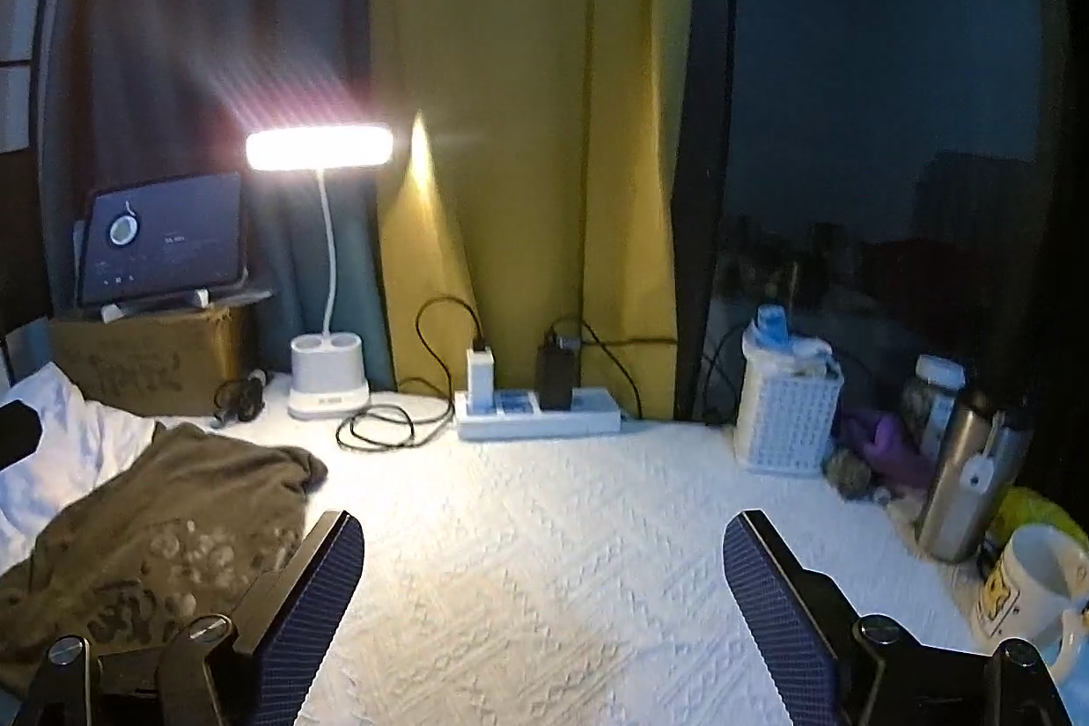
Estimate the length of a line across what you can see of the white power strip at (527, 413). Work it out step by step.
Real size: about 18.6 cm
Endpoints: (455, 416), (619, 410)
Size in the image = sqrt((619 - 455)^2 + (416 - 410)^2) = 164 px
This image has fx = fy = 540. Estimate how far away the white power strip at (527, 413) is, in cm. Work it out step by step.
Depth = focal length * real size / size in the image = 540 * 18.6 / 164 = 61.2 cm
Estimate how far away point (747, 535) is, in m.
0.10
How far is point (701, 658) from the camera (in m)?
0.33
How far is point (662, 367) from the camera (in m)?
0.61
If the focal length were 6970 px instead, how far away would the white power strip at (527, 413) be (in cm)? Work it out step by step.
Depth = focal length * real size / size in the image = 6970 * 18.6 / 164 = 790.5 cm
